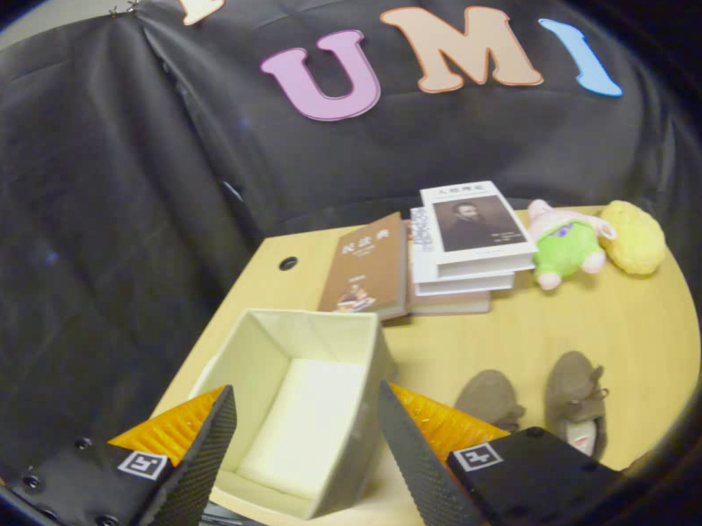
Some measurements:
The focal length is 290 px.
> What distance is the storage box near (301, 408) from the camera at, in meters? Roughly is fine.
I'd estimate 0.38 meters.
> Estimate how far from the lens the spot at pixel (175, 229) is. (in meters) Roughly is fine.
The depth is 0.79 meters.
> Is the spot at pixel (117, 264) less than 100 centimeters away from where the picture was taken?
yes
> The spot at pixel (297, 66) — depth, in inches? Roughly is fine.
The spot at pixel (297, 66) sits about 26 inches away.
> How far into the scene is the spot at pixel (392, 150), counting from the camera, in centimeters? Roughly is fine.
It's 82 centimeters away.
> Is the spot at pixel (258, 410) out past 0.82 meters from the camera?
no
